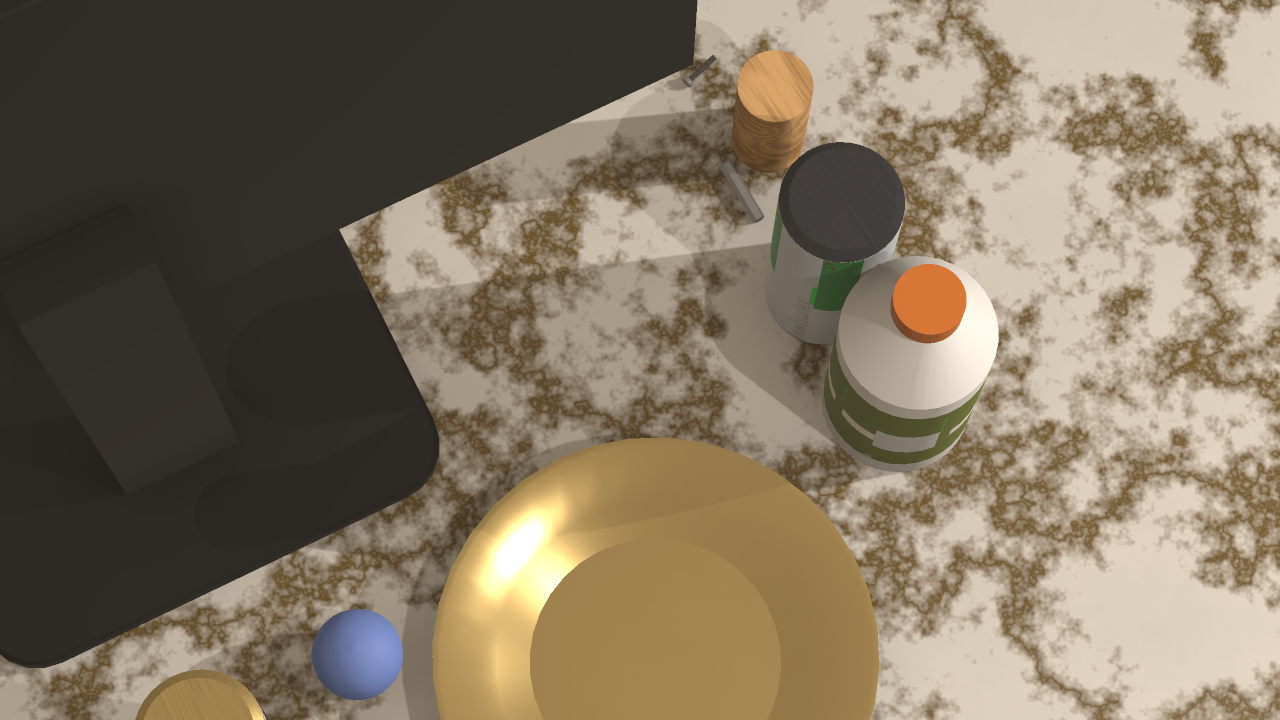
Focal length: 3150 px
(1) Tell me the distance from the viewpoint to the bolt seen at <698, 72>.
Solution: 1.47 metres.
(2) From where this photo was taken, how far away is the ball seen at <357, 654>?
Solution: 1.36 metres.
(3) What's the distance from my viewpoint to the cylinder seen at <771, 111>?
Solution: 1.40 metres.
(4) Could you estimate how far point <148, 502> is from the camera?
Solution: 1.41 metres.
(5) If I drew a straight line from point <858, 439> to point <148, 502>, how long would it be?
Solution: 0.32 metres.
